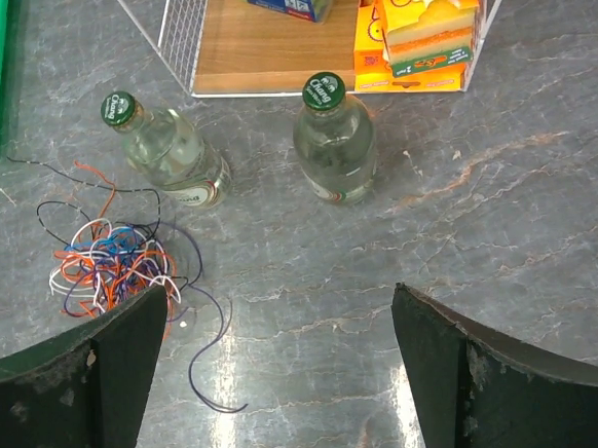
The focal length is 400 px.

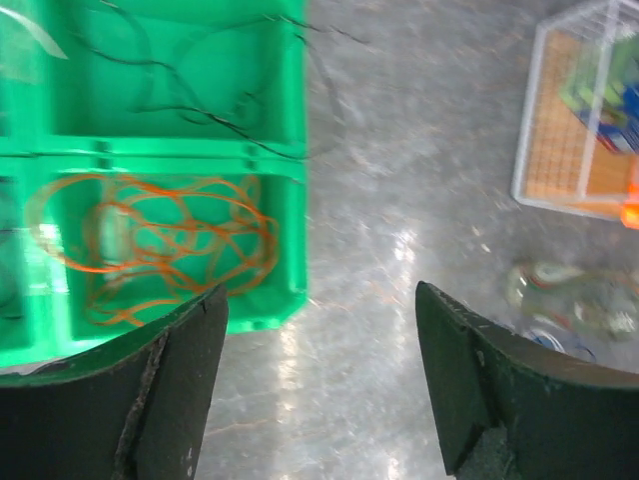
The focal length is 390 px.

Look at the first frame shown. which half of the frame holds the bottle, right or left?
left
